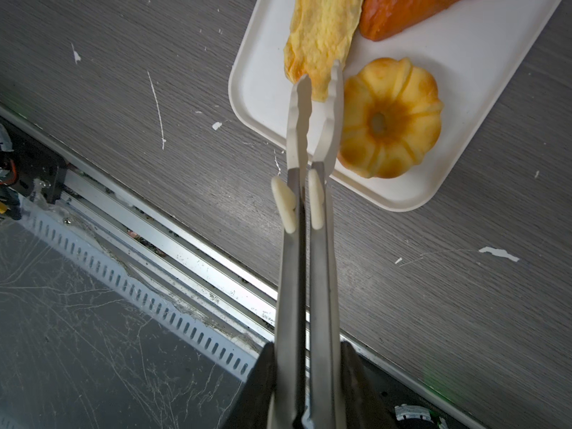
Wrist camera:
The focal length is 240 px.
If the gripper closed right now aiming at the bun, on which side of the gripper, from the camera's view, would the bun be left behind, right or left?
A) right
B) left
A
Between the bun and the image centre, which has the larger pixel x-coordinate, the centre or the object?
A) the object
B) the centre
A
